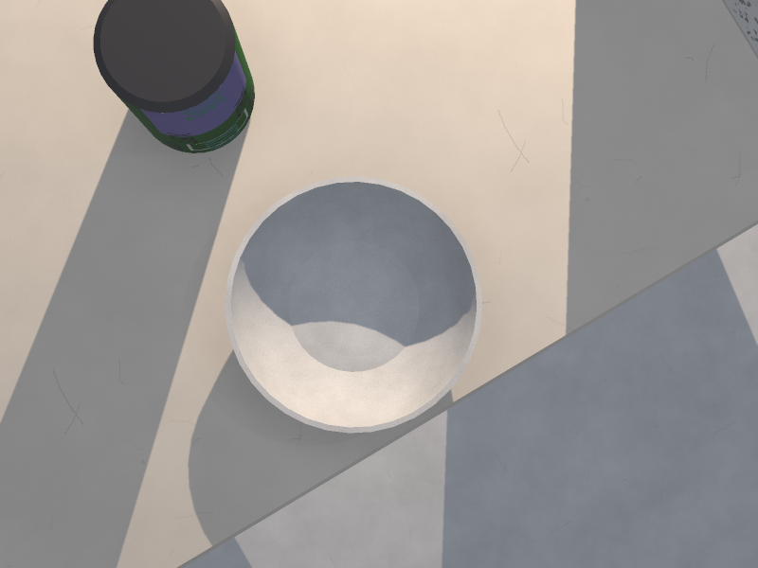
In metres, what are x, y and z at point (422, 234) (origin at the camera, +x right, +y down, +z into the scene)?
(0.024, -0.027, 0.658)

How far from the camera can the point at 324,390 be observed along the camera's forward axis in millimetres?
657

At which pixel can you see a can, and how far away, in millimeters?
(176, 69), 556 millimeters

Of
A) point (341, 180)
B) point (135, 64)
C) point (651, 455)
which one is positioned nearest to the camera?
point (135, 64)

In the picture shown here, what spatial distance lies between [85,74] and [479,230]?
23.9 centimetres

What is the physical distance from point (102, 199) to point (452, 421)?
85.5 cm

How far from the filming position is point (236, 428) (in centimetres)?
66.8

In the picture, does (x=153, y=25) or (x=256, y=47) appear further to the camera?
(x=256, y=47)

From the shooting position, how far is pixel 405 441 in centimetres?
146.1

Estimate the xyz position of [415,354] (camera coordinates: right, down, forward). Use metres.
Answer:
(0.020, 0.039, 0.664)

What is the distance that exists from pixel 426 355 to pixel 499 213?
0.300 feet

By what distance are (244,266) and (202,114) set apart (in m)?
0.097

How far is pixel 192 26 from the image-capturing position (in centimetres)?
55.7

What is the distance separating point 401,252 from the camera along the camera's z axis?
66.9 cm

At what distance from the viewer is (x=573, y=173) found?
68.1 cm

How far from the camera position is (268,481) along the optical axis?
0.667 metres

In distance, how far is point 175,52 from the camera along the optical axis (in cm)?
55.6

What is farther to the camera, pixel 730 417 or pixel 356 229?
pixel 730 417
